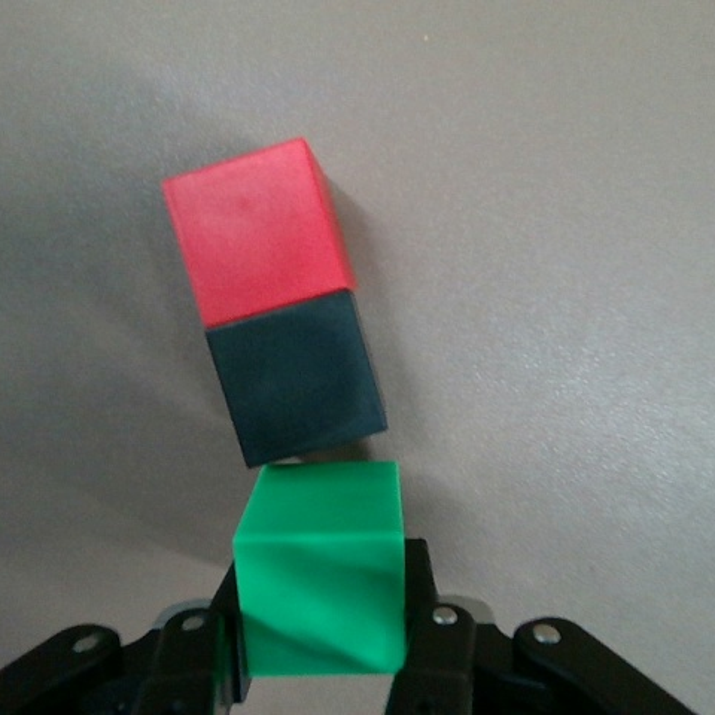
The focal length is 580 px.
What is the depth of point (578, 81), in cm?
16.2
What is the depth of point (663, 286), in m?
0.166
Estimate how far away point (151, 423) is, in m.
0.172
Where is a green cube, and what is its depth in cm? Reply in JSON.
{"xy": [319, 535], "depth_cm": 12.0}
